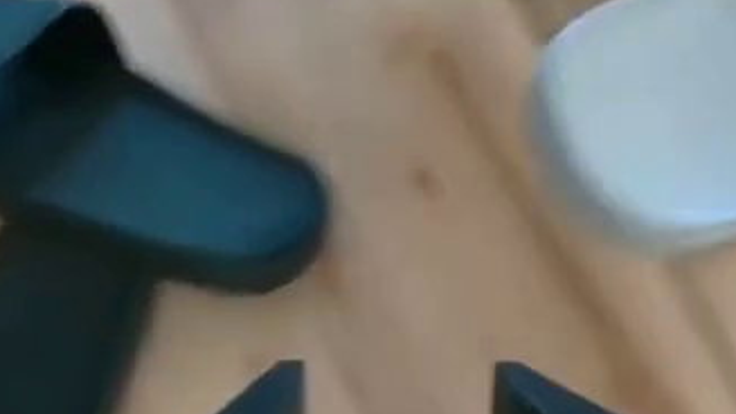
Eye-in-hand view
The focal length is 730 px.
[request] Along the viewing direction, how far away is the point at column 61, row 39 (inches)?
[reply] About 15 inches
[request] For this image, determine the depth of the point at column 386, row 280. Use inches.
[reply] About 15 inches
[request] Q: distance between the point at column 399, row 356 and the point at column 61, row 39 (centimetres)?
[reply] About 23 centimetres
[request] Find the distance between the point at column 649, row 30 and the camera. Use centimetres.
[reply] About 22 centimetres
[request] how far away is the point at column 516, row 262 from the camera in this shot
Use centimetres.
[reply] About 38 centimetres
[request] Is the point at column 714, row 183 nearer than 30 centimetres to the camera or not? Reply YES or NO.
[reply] YES
